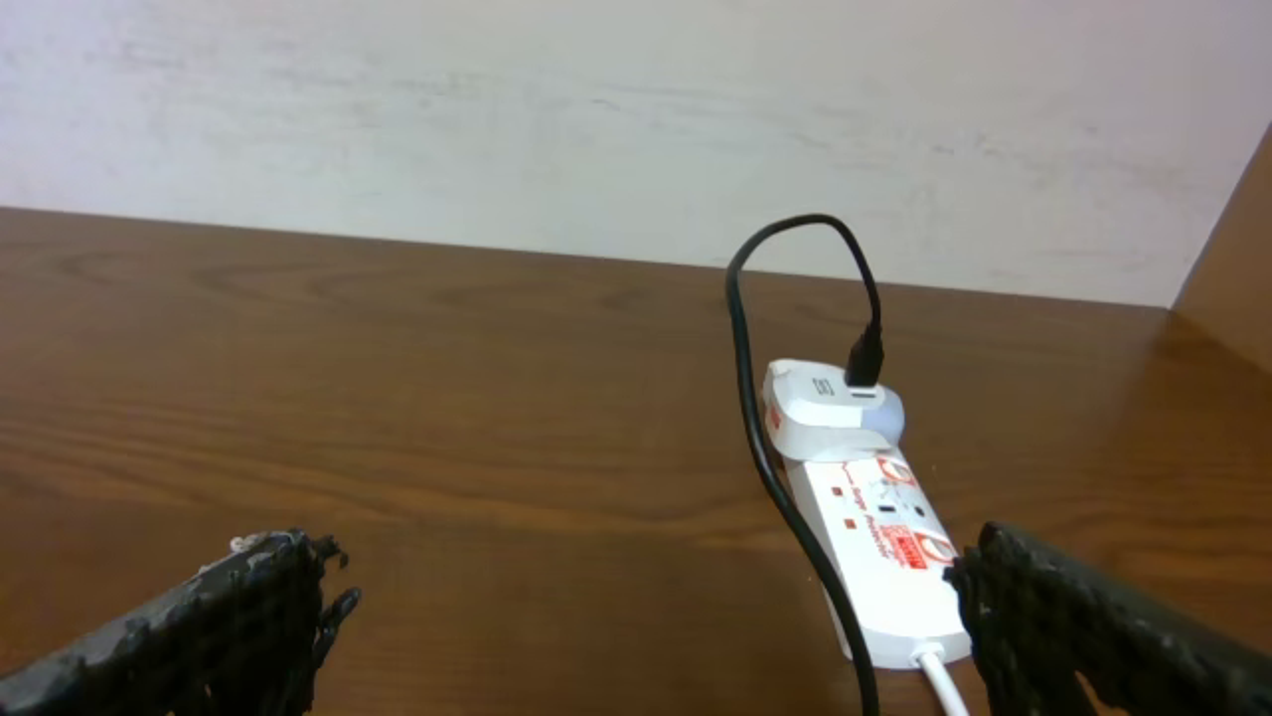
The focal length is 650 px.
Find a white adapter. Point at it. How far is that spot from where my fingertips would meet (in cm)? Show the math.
Where the fingertips would meet: pixel (628, 592), depth ≈ 9.5 cm
White adapter: pixel (837, 424), depth ≈ 34.0 cm
Ahead = object depth - fingertip depth = 34.0 - 9.5 = 24.5 cm
Right of the fingertips ≈ 11.0 cm
Down from the fingertips ≈ 0.2 cm
Total distance = √(ahead² + right² + down²) = √(24.5² + 11.0² + 0.2²) = 26.9 cm
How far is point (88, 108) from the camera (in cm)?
55.4
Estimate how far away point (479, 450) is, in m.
0.369
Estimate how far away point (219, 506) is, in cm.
31.8
